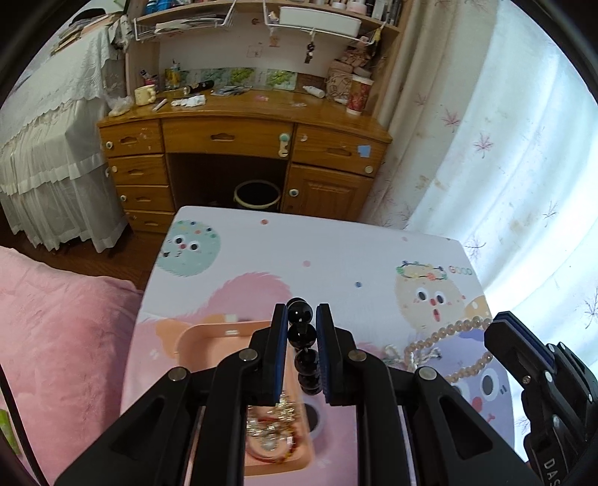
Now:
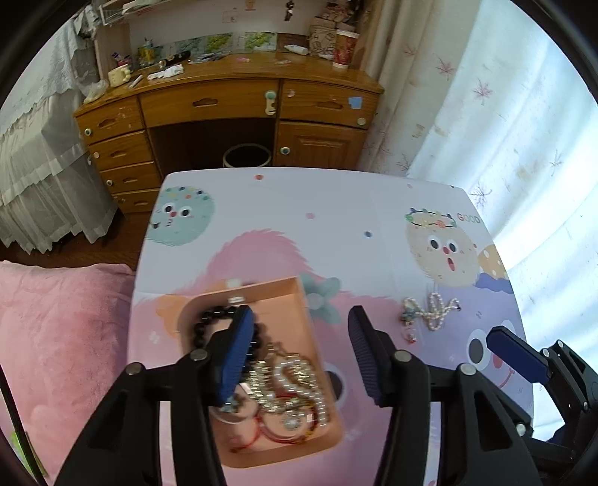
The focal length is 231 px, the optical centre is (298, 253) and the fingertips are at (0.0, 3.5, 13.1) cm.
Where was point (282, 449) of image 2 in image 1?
[262, 466]
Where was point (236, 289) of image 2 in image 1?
[233, 323]
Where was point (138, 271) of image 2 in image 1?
[145, 293]
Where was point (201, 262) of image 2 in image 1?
[204, 295]
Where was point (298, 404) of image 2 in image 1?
[280, 428]
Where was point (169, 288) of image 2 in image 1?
[172, 313]
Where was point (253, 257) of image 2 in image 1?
[251, 296]
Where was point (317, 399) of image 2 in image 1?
[296, 425]
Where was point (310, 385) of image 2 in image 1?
[290, 413]
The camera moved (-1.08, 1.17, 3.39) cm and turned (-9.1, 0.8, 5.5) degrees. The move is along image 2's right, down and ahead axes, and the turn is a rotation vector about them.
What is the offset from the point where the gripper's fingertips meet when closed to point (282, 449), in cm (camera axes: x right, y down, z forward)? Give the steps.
In image 1: (262, 466)
Lens distortion: too large to triangulate
Estimated depth ≈ 17.2 cm
Right of the camera ≈ -1.6 cm
Down from the camera ≈ 20.0 cm
From the fingertips = (right, down, depth) − fingertips = (-1.6, 20.0, 17.2) − (0.0, 3.5, 13.1) = (-1.6, 16.5, 4.1) cm
Would the fingertips close on that exact spot? no
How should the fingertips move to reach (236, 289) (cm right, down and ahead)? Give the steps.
In image 1: (233, 323)
Lens distortion: small
With the camera's turn undone = (233, 323) rotated by (9.1, -0.8, -5.5) degrees = (237, 290)
Disparity in x = 237 − 236 = 1 px, too small to triangulate
Estimated depth ≈ 22.0 cm
Right of the camera ≈ -6.1 cm
Down from the camera ≈ 3.5 cm
From the fingertips = (right, down, depth) − fingertips = (-6.1, 3.5, 22.0) − (0.0, 3.5, 13.1) = (-6.1, 0.0, 8.9) cm
Would the fingertips close on that exact spot? no
